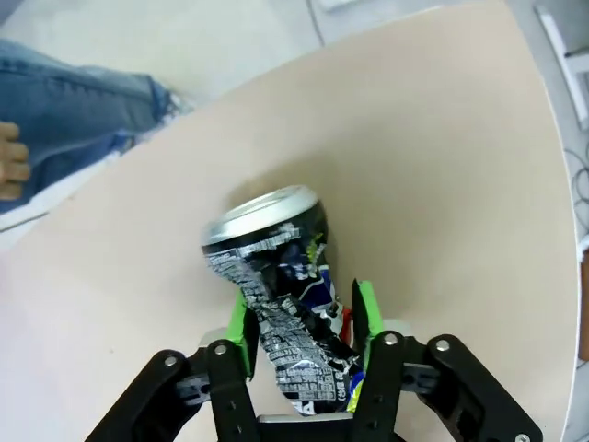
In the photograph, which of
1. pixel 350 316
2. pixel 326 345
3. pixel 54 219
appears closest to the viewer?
pixel 326 345

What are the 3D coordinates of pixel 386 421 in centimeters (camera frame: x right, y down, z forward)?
(2.4, 5.0, 7.4)

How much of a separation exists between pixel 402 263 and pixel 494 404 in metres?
0.099

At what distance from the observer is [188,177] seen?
0.519 feet

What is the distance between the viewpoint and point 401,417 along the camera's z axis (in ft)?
0.646

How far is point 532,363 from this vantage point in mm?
184

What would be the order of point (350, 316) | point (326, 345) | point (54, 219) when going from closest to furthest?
point (326, 345) → point (350, 316) → point (54, 219)

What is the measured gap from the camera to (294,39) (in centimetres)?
90.8

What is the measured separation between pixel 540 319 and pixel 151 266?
0.244 meters

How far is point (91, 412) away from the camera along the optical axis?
21.3 centimetres

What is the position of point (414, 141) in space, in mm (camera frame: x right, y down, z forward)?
(57, -41, 149)

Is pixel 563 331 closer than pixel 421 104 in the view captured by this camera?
No

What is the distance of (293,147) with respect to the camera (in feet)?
0.501

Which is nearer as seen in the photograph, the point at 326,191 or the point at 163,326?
the point at 326,191

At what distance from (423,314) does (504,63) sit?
14.3 centimetres

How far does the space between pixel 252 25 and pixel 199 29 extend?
0.568 feet

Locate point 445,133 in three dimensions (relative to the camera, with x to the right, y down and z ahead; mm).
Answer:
(73, -45, 147)

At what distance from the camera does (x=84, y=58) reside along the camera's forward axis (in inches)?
37.33

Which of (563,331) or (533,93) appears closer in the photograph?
(533,93)

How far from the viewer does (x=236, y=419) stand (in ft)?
0.254

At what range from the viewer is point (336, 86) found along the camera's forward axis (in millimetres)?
144

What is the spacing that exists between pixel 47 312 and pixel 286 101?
0.211m

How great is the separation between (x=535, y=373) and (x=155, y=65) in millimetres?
1177
